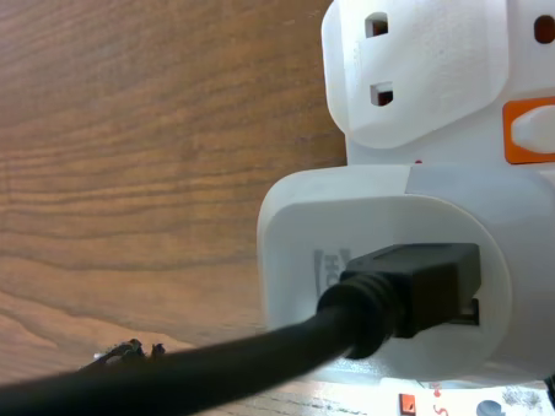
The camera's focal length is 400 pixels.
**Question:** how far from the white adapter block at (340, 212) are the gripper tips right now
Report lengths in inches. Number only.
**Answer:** 1.5

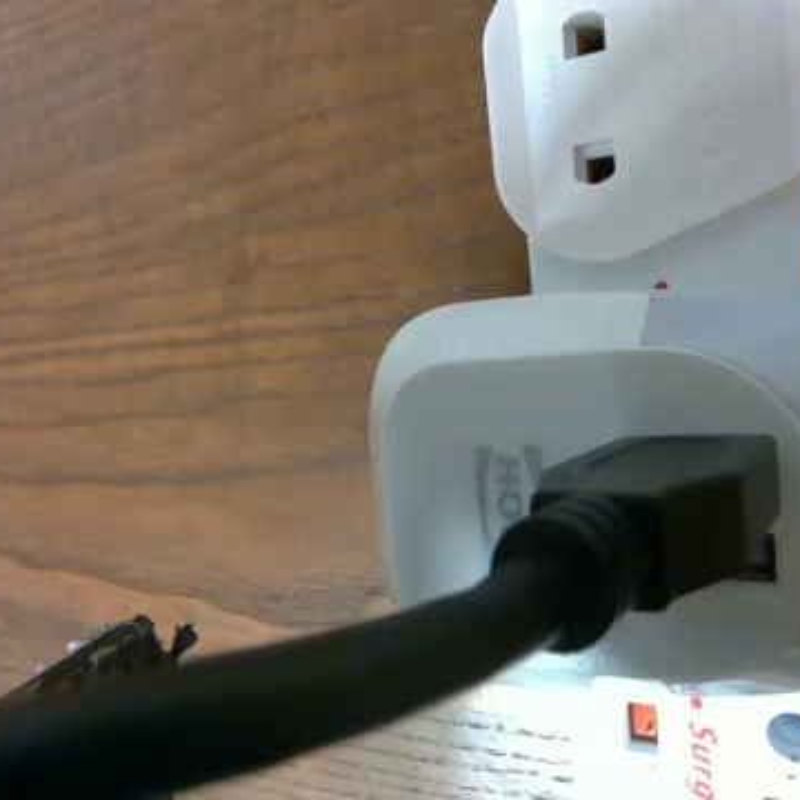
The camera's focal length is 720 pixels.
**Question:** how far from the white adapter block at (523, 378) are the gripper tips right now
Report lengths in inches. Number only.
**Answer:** 1.5

